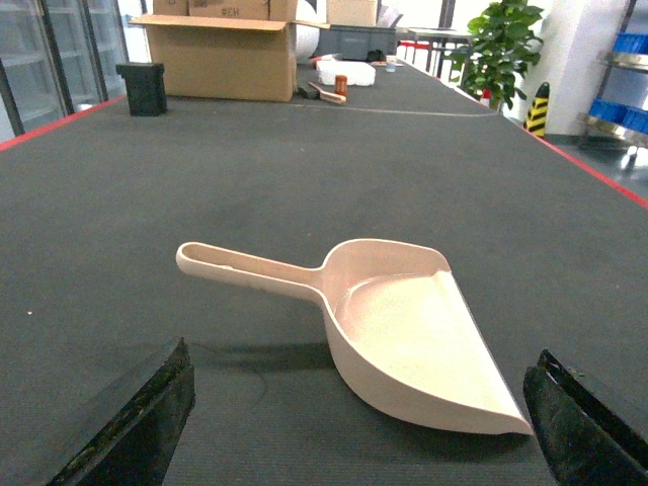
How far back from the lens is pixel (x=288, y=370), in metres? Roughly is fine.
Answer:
0.37
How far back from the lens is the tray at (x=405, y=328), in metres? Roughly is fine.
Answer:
0.42
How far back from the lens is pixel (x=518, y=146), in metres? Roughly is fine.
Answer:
1.04
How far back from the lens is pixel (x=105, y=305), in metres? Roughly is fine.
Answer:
0.44
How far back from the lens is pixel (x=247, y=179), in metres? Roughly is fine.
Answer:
0.83
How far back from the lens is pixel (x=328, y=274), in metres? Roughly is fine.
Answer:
0.41
